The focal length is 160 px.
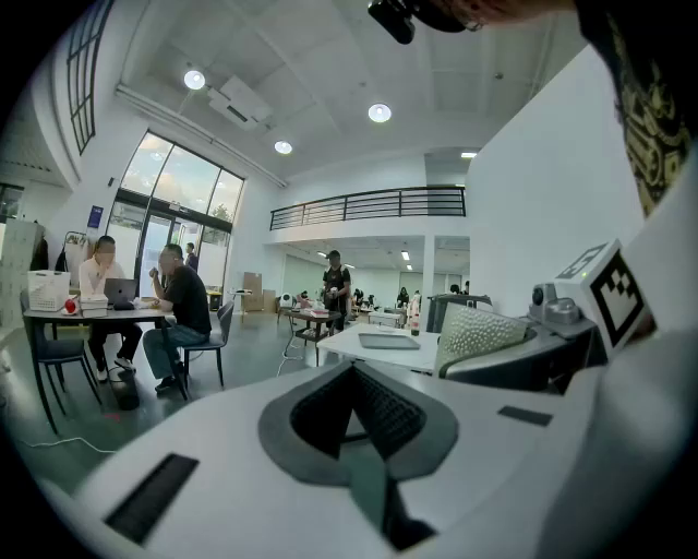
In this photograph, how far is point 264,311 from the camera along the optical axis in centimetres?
529.9

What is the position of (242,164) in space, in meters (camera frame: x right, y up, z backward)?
(-3.544, 3.858, -4.221)

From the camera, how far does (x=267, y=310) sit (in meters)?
5.582

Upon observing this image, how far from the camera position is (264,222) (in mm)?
5407

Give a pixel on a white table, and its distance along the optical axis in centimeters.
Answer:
(376, 357), 70.7 centimeters

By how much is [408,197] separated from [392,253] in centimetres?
197.5

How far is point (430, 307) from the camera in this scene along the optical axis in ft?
8.990

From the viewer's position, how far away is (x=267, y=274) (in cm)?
570.3

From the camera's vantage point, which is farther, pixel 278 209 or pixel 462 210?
pixel 278 209

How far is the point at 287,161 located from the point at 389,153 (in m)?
3.486

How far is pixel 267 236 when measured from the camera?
5437mm

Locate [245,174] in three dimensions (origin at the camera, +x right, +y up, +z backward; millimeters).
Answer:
(-3483, 3580, -4434)

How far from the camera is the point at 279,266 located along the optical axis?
621.2cm

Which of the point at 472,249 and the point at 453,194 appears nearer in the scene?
the point at 472,249

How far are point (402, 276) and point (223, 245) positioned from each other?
630.0cm

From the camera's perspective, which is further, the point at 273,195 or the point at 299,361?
the point at 273,195

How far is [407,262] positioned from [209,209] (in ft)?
22.308

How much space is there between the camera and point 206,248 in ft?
12.814

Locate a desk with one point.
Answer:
[69, 318]

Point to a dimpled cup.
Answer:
(479, 331)
